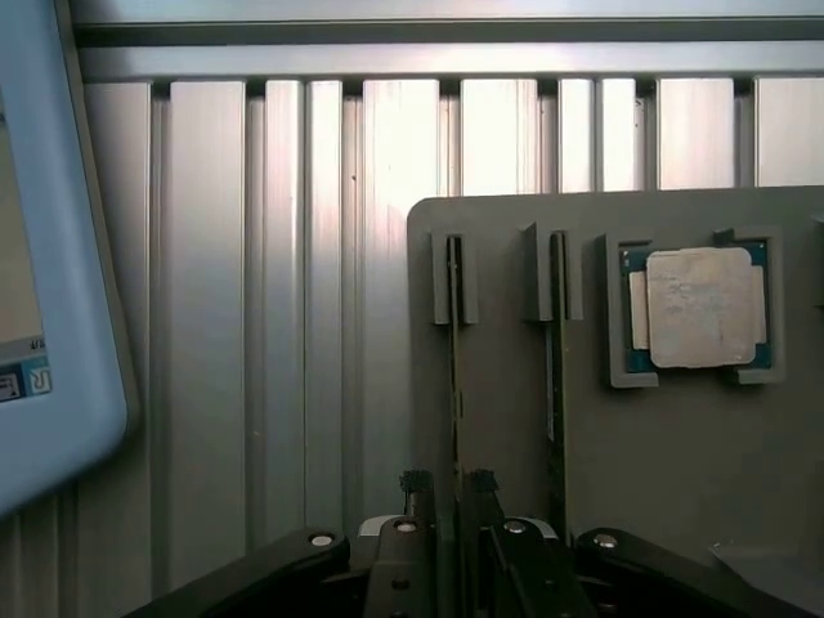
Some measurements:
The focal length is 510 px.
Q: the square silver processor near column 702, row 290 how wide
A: Somewhere near 40 millimeters.
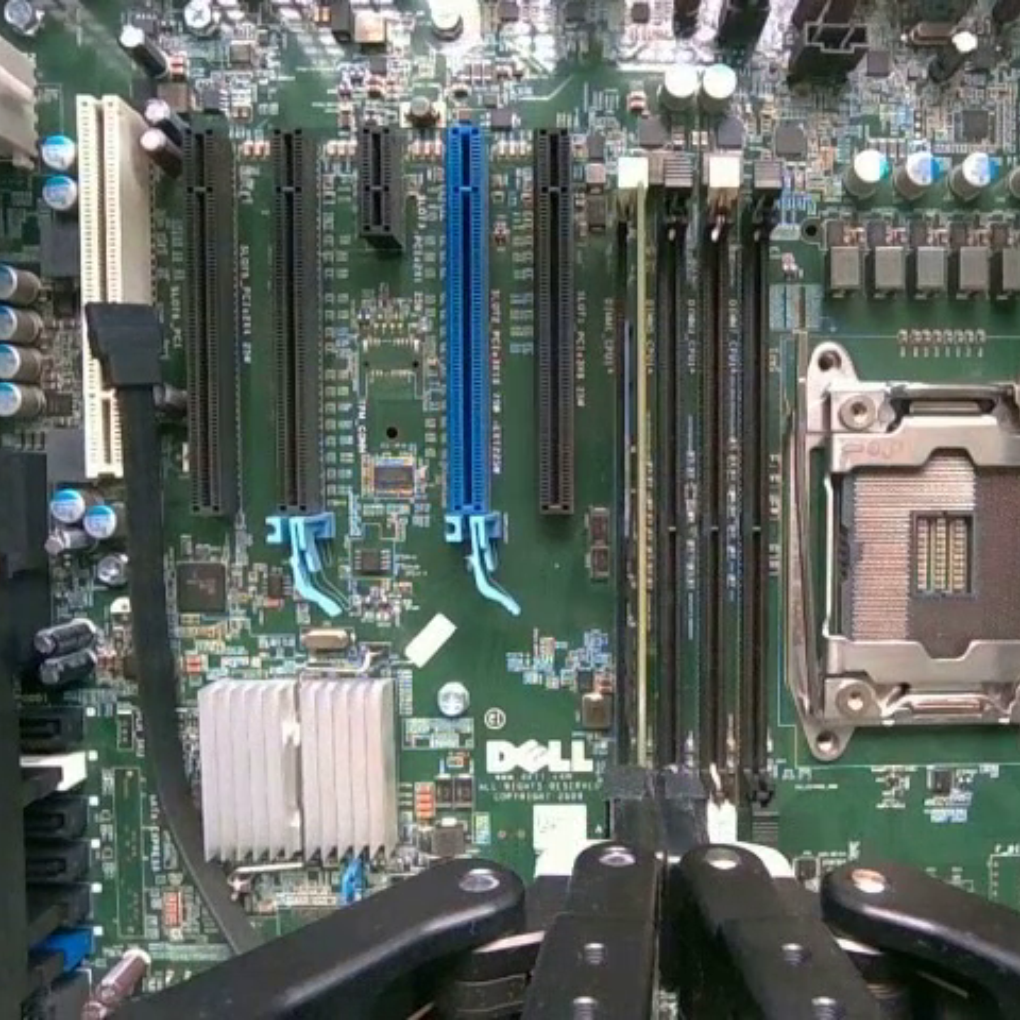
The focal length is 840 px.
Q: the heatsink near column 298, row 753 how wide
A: Somewhere near 45 millimeters.
